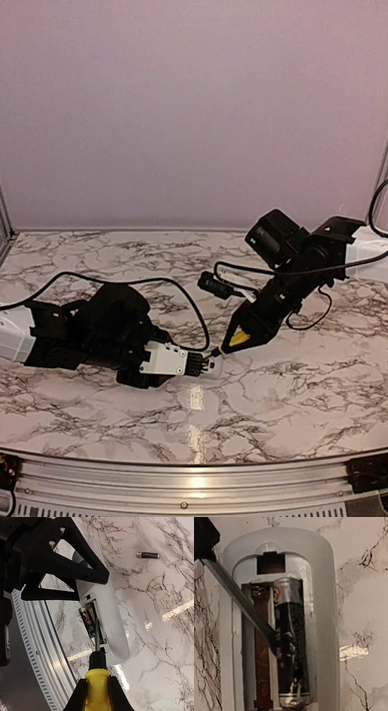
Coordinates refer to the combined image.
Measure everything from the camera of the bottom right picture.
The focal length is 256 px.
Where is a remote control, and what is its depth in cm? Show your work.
Pixel: (324, 651)
Opposite edges: (220, 658), (339, 657)
Size in pixels = sqrt((339 - 220)^2 + (658 - 657)^2) = 119 px
True size ≈ 4.2 cm
Depth = focal length * true size / size in pixels = 256 * 4.2 / 119 = 9.0 cm
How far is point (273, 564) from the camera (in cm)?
8.9
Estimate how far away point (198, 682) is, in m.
0.277
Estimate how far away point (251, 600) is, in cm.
9.0
